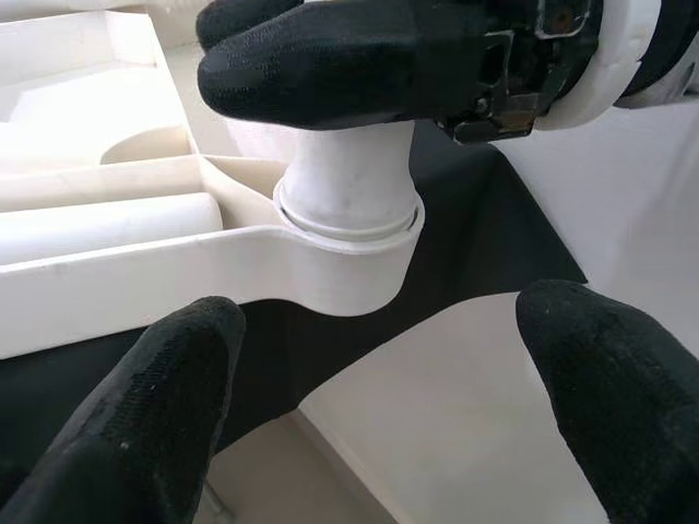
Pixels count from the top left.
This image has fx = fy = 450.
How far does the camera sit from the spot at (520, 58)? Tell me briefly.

103 millimetres or so.

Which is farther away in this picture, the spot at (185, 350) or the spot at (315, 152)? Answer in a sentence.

My answer is the spot at (315, 152).

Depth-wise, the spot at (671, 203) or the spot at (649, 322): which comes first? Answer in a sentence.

The nearer one is the spot at (649, 322).

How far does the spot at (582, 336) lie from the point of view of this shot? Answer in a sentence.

The camera is 78 millimetres from the spot at (582, 336).

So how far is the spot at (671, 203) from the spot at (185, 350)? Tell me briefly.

~301 millimetres

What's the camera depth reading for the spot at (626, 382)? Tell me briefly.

Around 68 millimetres.

